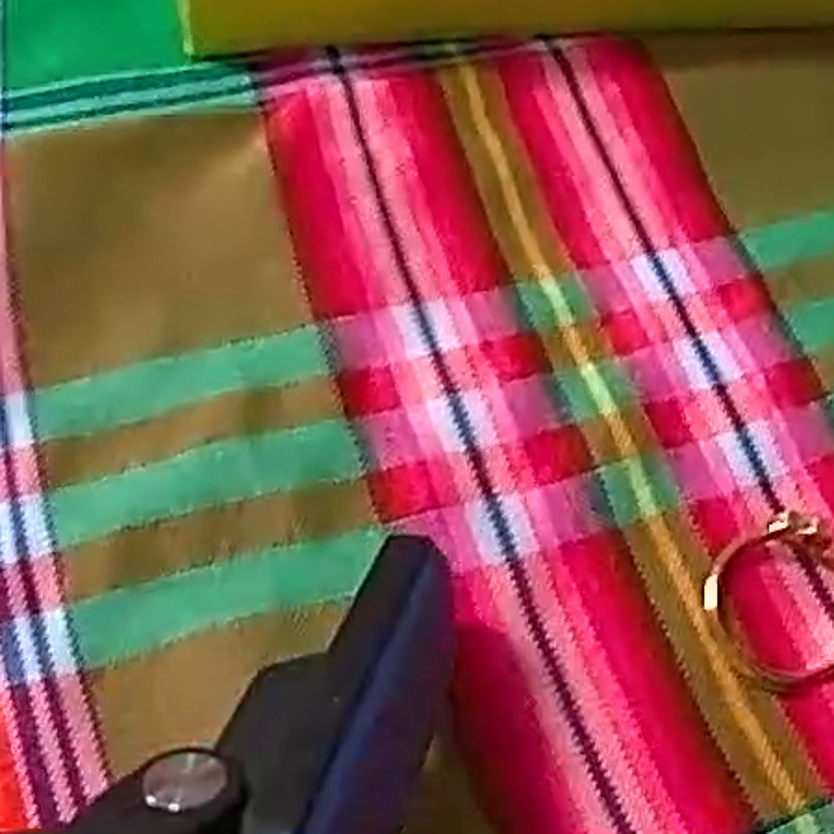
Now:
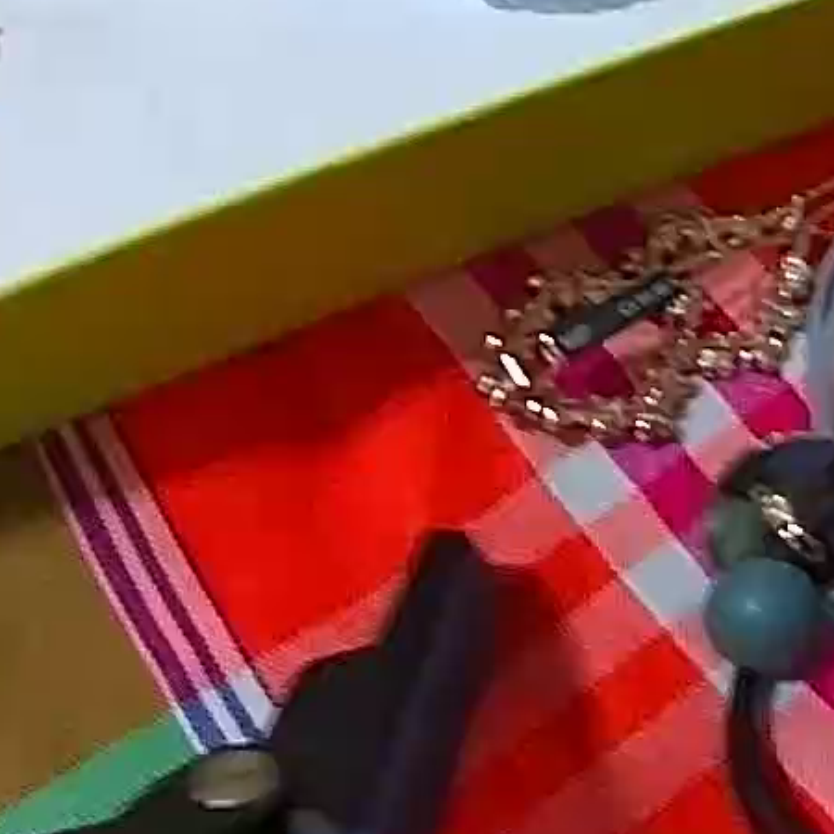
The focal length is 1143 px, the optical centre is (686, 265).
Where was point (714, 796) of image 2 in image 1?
out of view
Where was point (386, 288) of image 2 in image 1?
out of view
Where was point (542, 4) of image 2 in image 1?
out of view
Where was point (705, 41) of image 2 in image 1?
out of view
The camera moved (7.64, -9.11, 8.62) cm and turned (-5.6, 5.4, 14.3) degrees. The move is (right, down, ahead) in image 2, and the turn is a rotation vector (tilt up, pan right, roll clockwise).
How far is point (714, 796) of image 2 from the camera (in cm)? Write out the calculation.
Match in image 1: out of view, so can't triangulate
Estimated depth ≈ 11.5 cm
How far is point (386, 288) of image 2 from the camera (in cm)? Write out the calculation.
Match in image 1: out of view, so can't triangulate
Estimated depth ≈ 14.0 cm
